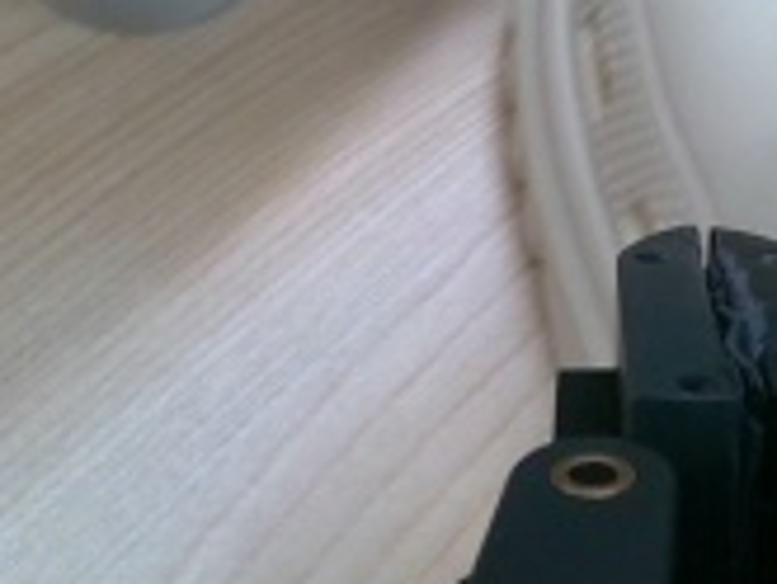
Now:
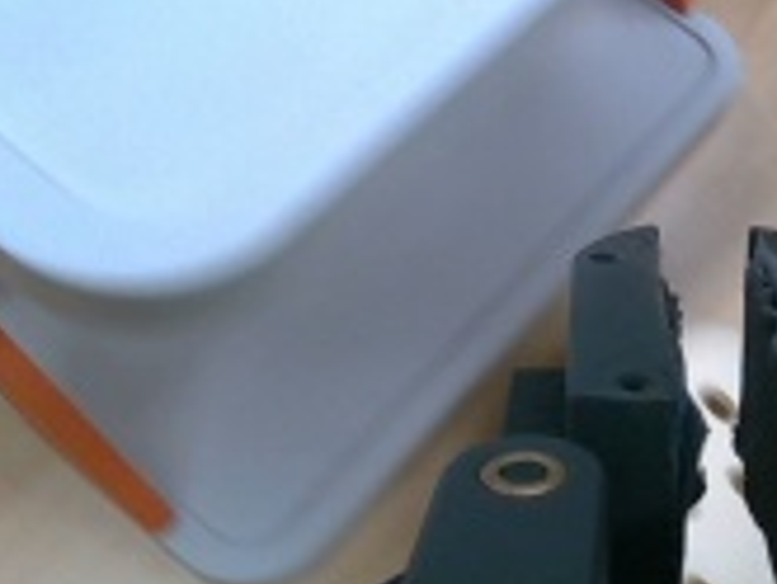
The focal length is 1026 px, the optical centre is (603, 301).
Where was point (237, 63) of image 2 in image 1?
out of view
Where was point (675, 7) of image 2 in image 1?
out of view
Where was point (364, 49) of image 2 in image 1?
out of view
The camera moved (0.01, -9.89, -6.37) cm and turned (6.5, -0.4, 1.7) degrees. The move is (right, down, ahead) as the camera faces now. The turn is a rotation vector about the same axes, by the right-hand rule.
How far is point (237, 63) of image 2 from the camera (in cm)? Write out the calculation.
Match in image 1: out of view, so can't triangulate
Estimated depth ≈ 12.6 cm
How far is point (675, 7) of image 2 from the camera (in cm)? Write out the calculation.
Match in image 1: out of view, so can't triangulate
Estimated depth ≈ 35.6 cm
